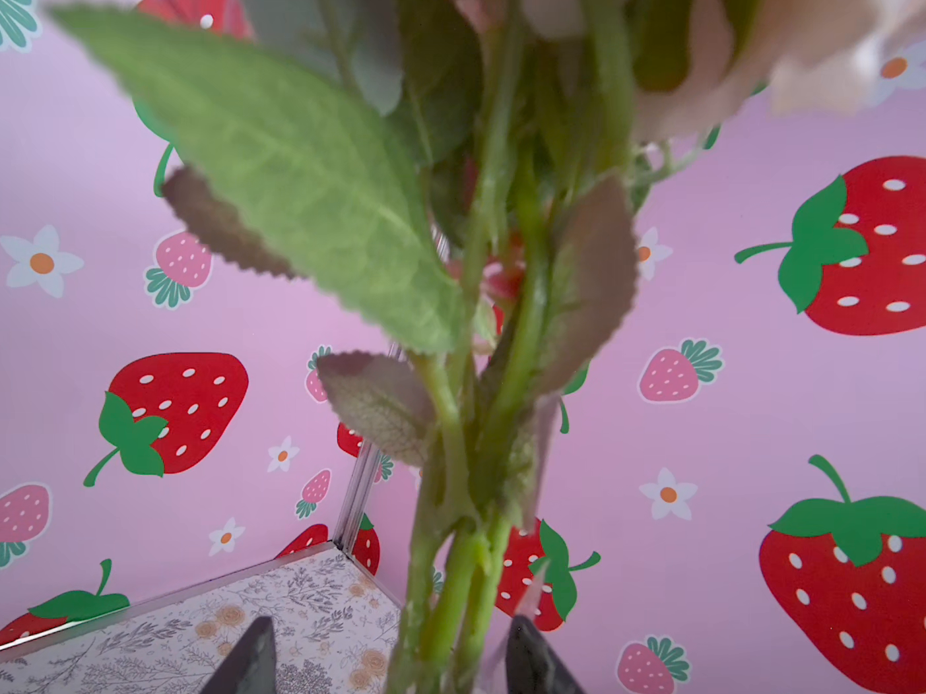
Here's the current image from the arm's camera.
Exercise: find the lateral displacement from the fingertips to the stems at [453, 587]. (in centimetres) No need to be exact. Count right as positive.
1

